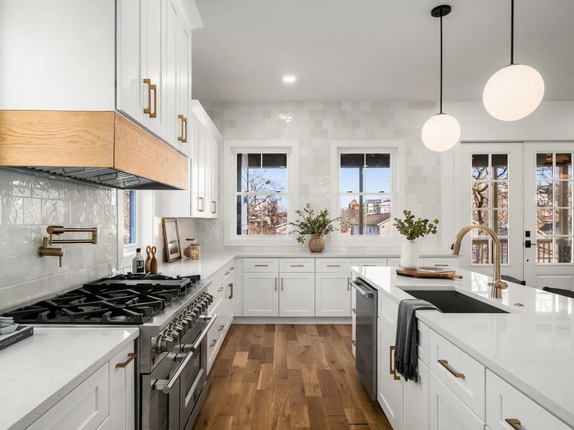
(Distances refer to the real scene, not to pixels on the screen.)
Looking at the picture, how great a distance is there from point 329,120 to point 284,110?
24.3 inches

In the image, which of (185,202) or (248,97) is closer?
(185,202)

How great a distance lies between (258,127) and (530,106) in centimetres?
335

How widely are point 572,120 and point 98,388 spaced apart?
5.94 m

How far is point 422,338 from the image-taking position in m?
1.58

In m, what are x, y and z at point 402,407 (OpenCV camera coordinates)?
(0.60, 1.01, 1.84)

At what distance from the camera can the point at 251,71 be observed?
12.2 feet

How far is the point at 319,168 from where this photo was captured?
15.4 ft

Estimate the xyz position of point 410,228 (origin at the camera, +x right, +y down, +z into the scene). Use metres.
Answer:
(0.91, 0.10, 2.62)

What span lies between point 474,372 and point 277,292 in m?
3.24

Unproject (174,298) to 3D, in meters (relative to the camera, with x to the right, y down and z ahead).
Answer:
(-0.58, 0.43, 1.80)

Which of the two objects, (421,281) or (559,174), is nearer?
(421,281)

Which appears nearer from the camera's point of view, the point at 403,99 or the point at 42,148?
the point at 42,148

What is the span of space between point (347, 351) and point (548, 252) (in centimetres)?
327

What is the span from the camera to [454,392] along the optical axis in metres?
1.26

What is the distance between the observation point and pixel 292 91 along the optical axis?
431 centimetres

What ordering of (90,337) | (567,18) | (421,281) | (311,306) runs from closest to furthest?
(90,337), (421,281), (567,18), (311,306)

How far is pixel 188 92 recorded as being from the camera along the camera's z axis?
2346 mm

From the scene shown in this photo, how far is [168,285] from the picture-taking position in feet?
6.47

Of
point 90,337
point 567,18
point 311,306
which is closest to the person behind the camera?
point 90,337

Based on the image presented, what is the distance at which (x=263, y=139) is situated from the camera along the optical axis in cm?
468

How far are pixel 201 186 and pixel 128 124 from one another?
7.33 feet

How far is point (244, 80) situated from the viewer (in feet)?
13.0
